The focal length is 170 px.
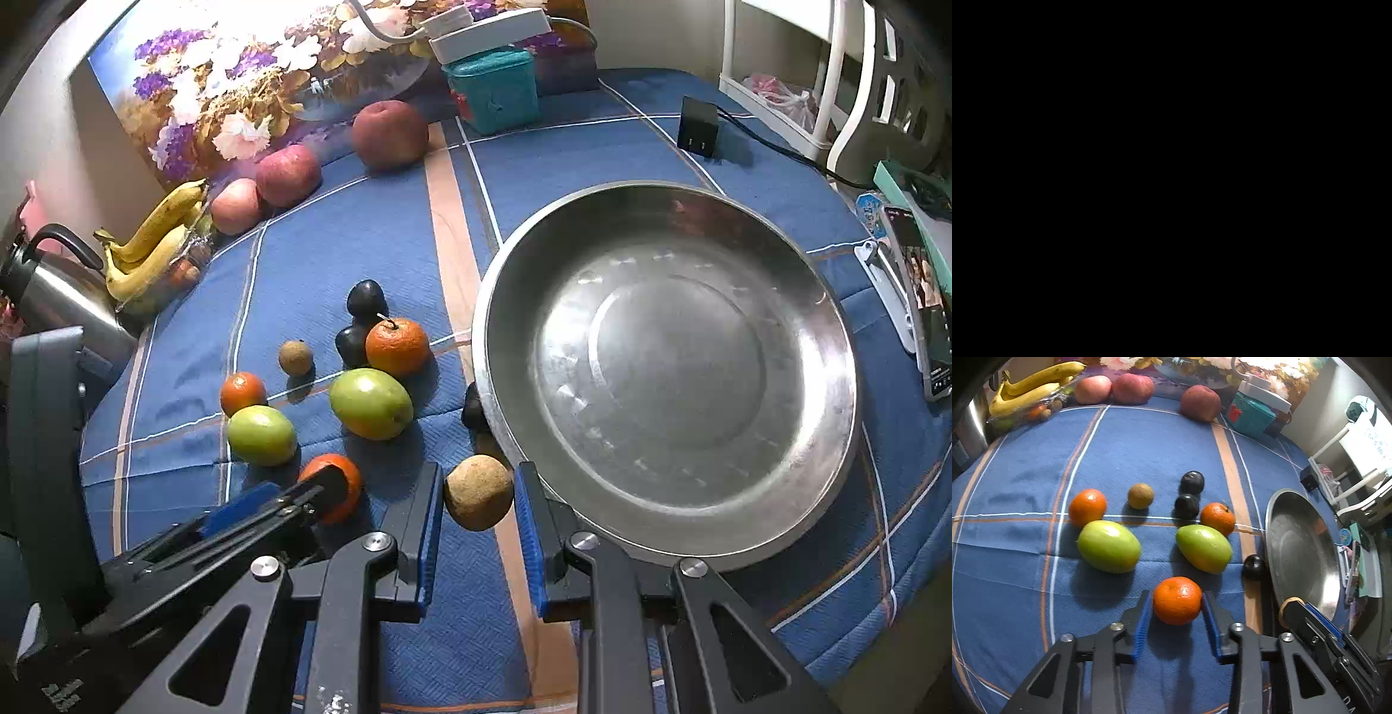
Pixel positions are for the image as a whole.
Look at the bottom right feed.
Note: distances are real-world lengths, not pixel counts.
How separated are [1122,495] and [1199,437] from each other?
169mm

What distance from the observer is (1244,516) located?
20.0 cm

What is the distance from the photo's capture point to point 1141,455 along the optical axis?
0.605 ft

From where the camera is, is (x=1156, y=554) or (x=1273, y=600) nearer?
(x=1156, y=554)

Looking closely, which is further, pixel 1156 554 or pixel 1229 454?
pixel 1229 454

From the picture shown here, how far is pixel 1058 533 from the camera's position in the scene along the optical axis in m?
0.134

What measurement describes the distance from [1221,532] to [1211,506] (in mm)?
28

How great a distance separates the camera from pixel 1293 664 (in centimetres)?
4.7

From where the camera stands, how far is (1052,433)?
0.523 feet

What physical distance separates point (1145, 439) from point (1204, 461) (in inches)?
3.50

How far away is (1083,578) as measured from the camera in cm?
13.1

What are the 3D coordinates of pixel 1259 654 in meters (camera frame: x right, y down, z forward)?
(0.036, 0.045, 0.056)

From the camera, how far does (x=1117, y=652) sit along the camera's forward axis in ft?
0.208

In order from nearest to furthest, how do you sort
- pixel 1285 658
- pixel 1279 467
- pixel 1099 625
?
pixel 1285 658 → pixel 1099 625 → pixel 1279 467

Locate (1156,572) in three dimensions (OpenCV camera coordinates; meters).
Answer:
(-0.016, 0.021, 0.151)

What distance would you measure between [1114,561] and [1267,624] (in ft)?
0.607

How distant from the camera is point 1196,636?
0.144 metres
